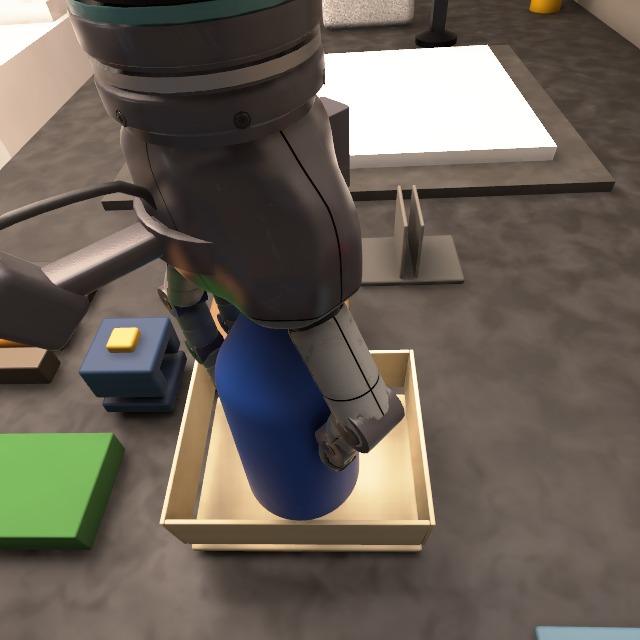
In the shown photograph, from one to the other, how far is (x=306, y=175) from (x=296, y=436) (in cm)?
12.6

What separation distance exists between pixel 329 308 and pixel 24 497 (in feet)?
1.051

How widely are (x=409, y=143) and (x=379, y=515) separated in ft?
1.677

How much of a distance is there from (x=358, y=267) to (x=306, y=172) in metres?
0.033

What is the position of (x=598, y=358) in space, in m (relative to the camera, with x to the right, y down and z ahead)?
(0.255, 0.035, 0.422)

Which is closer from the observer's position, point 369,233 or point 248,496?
point 248,496

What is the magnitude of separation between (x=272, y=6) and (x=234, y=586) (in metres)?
0.331

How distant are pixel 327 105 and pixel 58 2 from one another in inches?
81.61

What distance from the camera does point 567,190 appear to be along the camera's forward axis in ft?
1.972

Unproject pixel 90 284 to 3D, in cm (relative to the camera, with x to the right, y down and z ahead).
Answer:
(-6.3, -1.0, 12.7)

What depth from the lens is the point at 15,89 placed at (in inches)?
54.70

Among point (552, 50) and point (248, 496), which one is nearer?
point (248, 496)

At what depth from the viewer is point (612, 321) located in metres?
0.451

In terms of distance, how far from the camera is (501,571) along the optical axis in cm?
30.8

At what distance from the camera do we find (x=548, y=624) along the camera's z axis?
0.287 m

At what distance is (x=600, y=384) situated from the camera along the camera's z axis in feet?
1.322

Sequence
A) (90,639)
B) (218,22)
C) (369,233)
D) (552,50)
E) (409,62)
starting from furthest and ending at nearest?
(552,50) > (409,62) > (369,233) > (90,639) > (218,22)

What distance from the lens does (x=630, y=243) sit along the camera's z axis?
0.529 metres

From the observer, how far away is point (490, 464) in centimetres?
35.9

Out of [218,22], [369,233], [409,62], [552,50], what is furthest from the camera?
[552,50]

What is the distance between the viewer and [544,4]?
1.113 m

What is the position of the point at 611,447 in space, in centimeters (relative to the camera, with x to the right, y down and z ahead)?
(23.0, 10.1, 36.3)
